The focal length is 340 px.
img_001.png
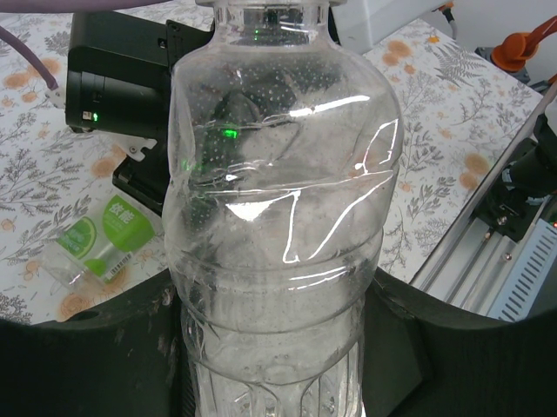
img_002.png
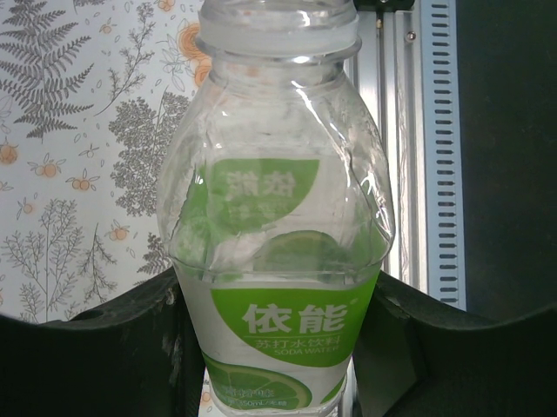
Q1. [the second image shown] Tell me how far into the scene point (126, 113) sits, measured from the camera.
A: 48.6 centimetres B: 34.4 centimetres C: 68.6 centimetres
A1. B: 34.4 centimetres

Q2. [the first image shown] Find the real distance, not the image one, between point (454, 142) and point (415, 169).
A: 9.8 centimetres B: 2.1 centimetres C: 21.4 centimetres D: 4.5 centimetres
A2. A: 9.8 centimetres

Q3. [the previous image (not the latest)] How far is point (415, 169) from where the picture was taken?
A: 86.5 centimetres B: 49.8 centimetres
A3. B: 49.8 centimetres

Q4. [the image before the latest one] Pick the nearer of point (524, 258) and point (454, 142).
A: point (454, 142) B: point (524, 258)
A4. B: point (524, 258)

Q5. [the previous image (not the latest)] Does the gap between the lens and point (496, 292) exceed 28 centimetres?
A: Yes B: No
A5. A: Yes

